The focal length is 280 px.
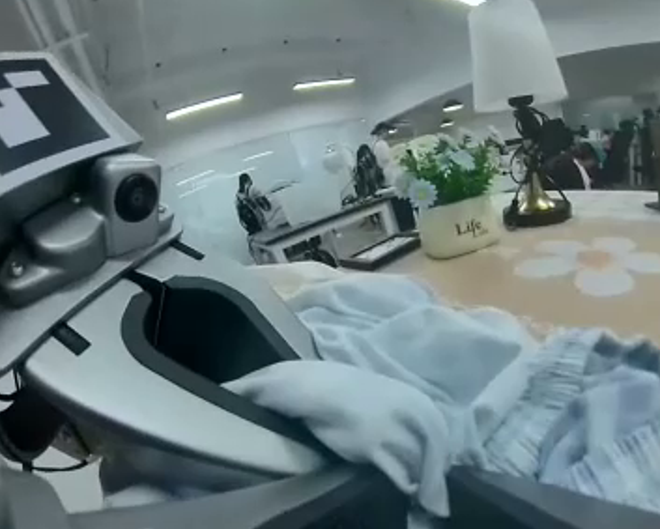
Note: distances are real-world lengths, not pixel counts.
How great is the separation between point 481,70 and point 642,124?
406.4cm

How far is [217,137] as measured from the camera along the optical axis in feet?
15.498

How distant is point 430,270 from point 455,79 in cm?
495.1

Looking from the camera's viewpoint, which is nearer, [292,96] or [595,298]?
[595,298]

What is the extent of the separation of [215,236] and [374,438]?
4984 millimetres

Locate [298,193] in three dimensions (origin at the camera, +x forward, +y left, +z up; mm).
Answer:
(1864, 207, 445)

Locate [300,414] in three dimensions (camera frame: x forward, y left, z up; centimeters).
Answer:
(7.9, 1.1, -4.3)

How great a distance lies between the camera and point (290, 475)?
0.067 meters

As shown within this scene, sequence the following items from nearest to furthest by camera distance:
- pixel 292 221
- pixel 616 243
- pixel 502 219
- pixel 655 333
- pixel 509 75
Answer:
pixel 655 333 → pixel 616 243 → pixel 509 75 → pixel 502 219 → pixel 292 221

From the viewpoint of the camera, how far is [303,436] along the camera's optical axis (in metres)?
0.080

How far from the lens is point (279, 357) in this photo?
0.108 meters

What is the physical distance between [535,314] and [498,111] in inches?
14.91

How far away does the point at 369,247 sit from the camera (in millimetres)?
561

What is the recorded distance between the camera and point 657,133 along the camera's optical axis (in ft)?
0.813

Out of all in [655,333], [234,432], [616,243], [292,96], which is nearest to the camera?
[234,432]

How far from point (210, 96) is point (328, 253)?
3.747 m

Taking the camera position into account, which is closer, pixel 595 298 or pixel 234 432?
pixel 234 432

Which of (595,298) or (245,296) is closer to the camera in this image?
(245,296)

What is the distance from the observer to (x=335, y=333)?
0.434 feet

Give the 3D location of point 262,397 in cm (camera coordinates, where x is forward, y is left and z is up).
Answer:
(8.5, 2.3, -4.0)

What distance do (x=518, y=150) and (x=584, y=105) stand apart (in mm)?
4513

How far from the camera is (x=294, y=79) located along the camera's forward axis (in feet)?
16.126

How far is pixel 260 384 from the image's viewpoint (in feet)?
0.287
